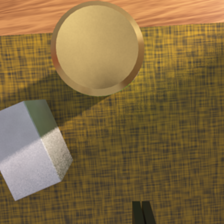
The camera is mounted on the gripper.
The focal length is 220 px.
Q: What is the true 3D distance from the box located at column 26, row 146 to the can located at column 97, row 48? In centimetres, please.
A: 11.9 centimeters.
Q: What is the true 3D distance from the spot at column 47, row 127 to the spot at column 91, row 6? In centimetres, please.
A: 13.8 centimeters.
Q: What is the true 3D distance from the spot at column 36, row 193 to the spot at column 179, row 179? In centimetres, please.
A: 17.4 centimeters.
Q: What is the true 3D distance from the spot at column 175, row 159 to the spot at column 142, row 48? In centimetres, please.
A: 18.0 centimeters.
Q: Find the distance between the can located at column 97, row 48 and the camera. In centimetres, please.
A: 11.9 centimeters.
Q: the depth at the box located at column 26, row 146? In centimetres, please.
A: 19.3 centimeters.
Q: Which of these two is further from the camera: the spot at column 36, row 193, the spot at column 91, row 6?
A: The spot at column 36, row 193.
